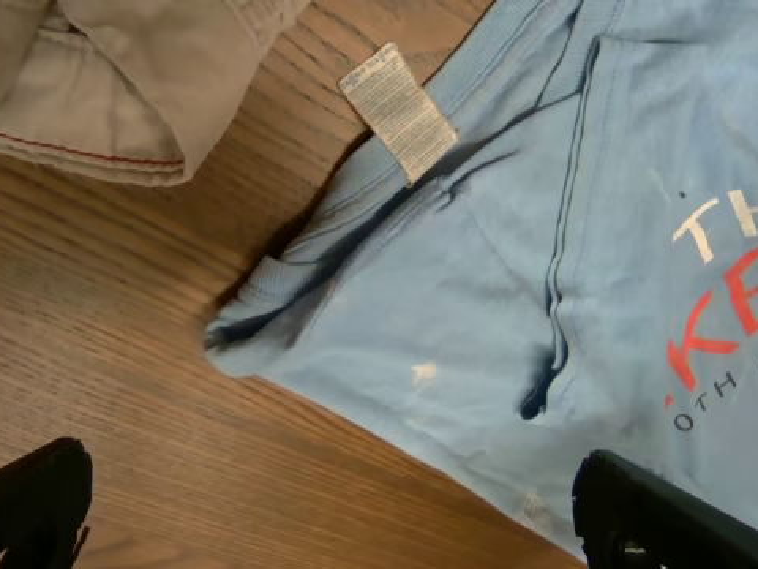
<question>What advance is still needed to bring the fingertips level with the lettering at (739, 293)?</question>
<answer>0.18 m.</answer>
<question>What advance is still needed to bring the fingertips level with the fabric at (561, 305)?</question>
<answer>0.15 m.</answer>
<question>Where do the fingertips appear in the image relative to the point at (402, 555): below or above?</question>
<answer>Above.</answer>
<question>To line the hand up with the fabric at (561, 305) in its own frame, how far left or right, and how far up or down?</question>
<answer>0.11 m right; 0.05 m down.</answer>
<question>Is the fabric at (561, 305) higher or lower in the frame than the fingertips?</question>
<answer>Higher.</answer>
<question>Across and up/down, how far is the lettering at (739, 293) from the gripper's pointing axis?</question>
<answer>0.22 m right; 0.05 m down.</answer>
